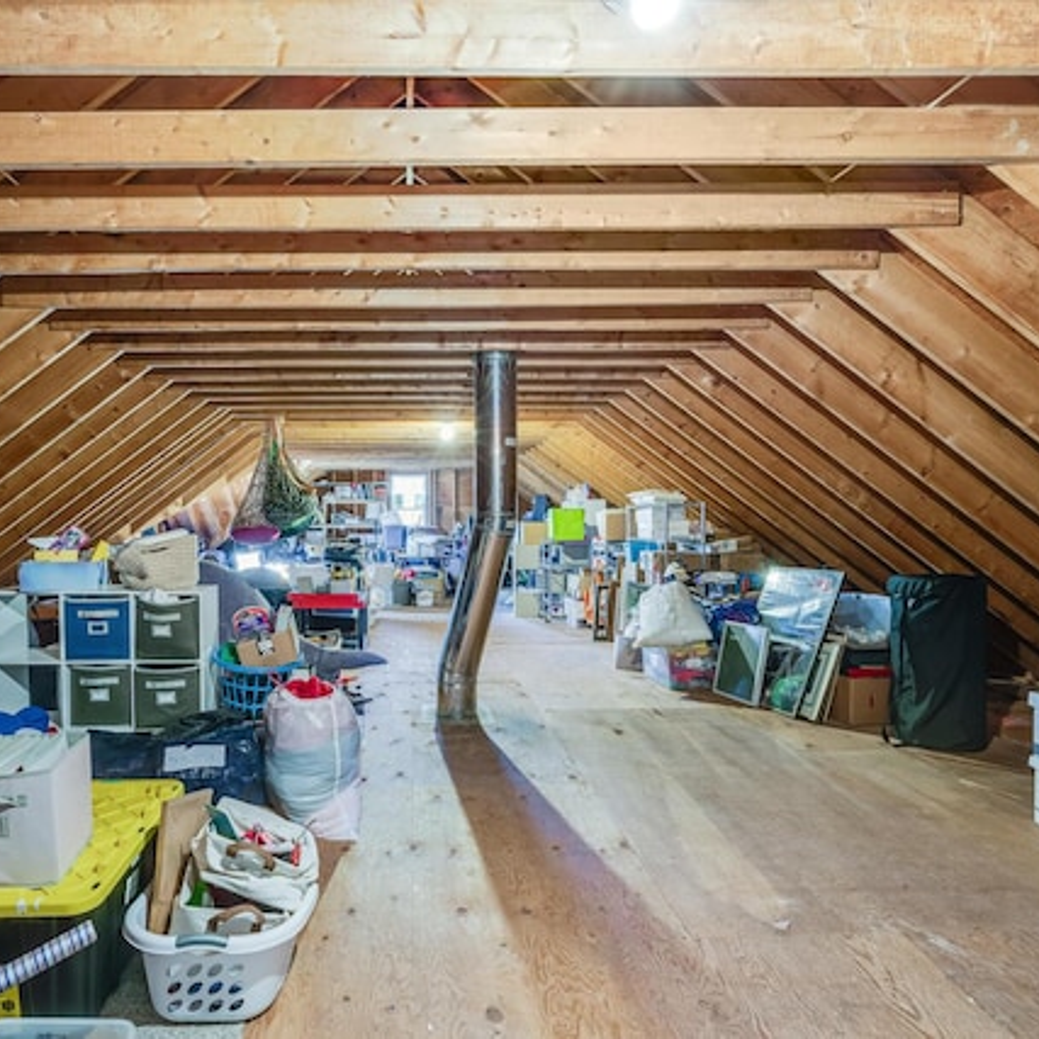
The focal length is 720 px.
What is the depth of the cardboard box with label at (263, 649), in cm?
327.5
